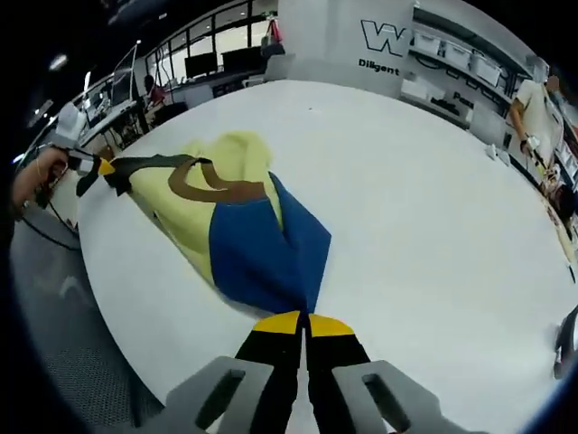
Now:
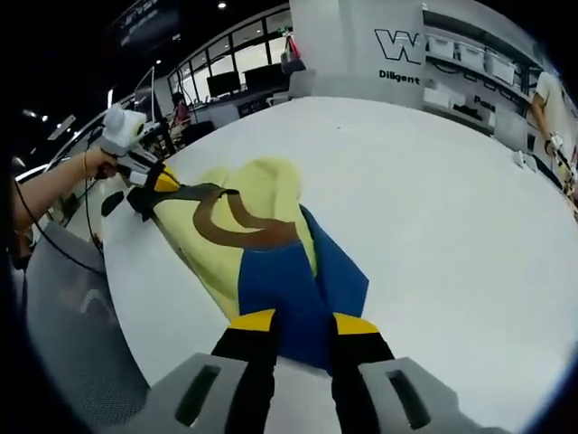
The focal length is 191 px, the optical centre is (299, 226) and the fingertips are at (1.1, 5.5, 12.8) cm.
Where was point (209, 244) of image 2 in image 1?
[183, 200]
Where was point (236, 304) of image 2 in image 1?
[207, 256]
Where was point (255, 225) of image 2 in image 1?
[226, 186]
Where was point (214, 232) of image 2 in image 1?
[188, 191]
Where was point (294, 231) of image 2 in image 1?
[262, 190]
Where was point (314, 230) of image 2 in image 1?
[280, 190]
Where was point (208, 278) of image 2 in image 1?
[180, 235]
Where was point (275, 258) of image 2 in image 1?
[244, 210]
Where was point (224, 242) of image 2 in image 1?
[197, 198]
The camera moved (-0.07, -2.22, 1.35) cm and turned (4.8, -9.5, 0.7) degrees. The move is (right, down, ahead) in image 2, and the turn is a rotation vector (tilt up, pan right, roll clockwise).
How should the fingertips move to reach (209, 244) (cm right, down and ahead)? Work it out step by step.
Same point in image 1: (183, 200)
Lens distortion: too large to triangulate
Depth by eye: about 15.7 cm
Right of the camera: about -8.1 cm
Down from the camera: about 1.6 cm
From the fingertips = (right, down, depth) - fingertips = (-8.1, 1.6, 15.7) - (1.1, 5.5, 12.8) = (-9.2, -3.9, 2.9) cm
Between the fingers? no
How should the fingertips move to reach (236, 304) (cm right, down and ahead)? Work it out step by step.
Same point in image 1: (207, 256)
Lens distortion: too large to triangulate
Depth by eye: about 13.9 cm
Right of the camera: about -5.2 cm
Down from the camera: about 6.3 cm
From the fingertips = (right, down, depth) - fingertips = (-5.2, 6.3, 13.9) - (1.1, 5.5, 12.8) = (-6.3, 0.8, 1.1) cm
Between the fingers? no
